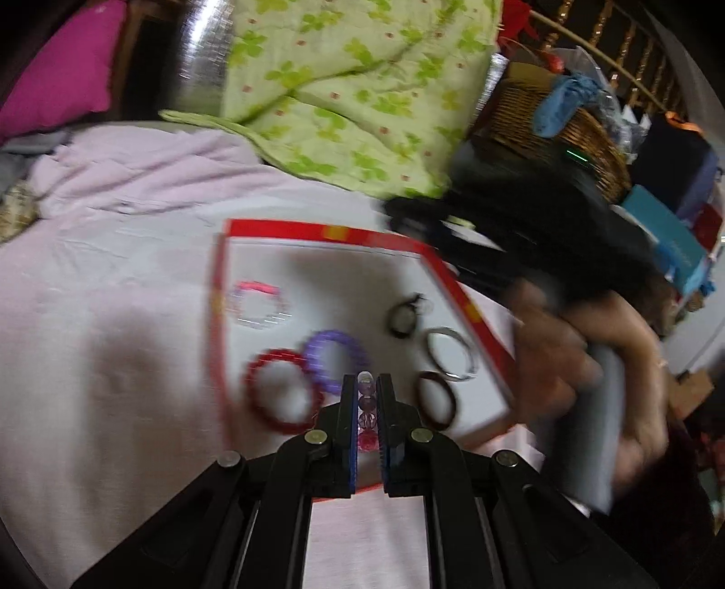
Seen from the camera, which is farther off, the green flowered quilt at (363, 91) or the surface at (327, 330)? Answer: the green flowered quilt at (363, 91)
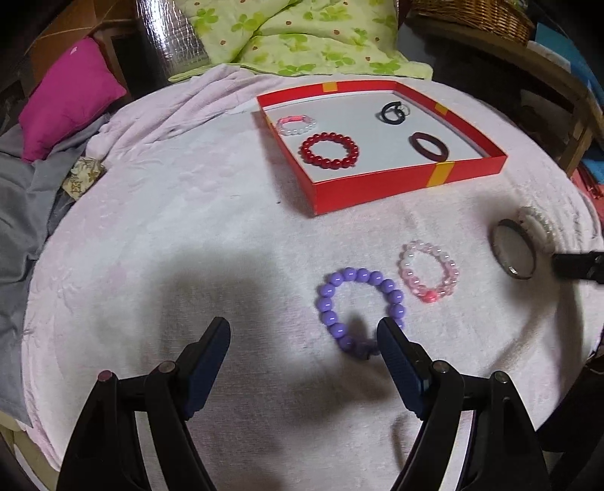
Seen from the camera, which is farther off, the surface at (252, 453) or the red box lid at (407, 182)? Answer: the red box lid at (407, 182)
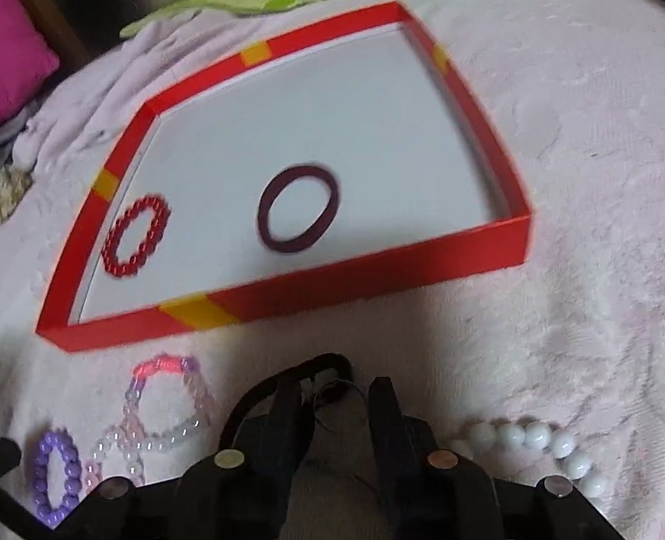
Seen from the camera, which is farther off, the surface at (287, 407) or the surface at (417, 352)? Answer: the surface at (417, 352)
